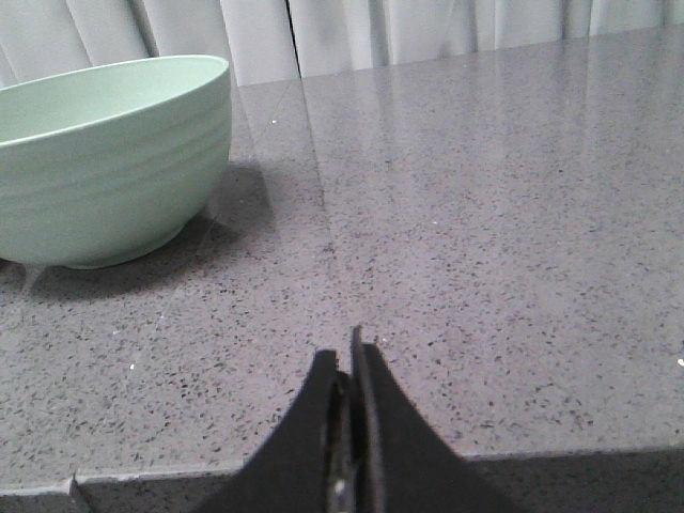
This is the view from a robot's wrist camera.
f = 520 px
Input: Locate a green bowl and estimate the distance from the camera (mm). Don't guess: give "None" if it isn't shown.
Output: [106, 160], 256 millimetres
